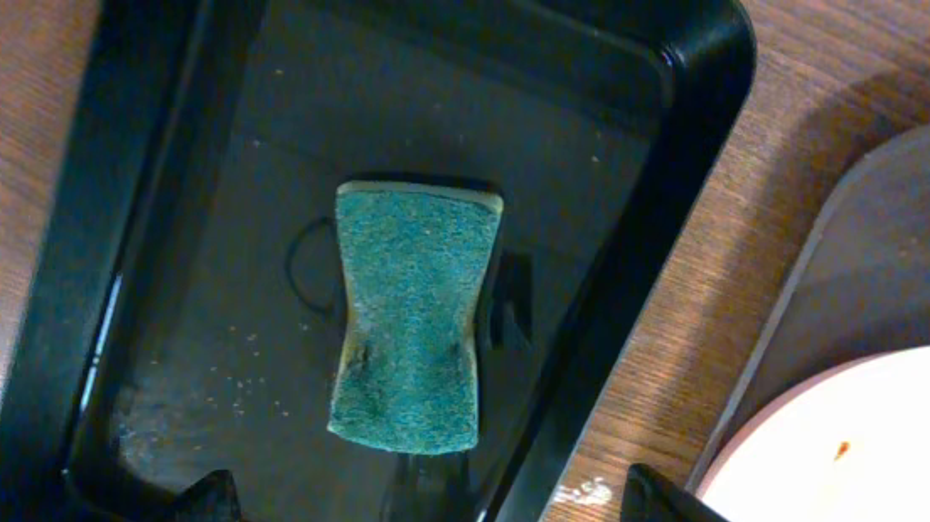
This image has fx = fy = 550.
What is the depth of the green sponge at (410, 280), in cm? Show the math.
Real span ≈ 9.3 cm
Endpoints: (392, 449), (421, 185)
Apparent span = √((421 - 392)² + (449 - 185)²) = 266 px
Depth = focal length × real span / apparent span = 550 × 9.3 / 266 = 19.2 cm
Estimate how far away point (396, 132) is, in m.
0.204
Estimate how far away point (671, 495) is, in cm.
8.3
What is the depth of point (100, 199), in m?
0.194
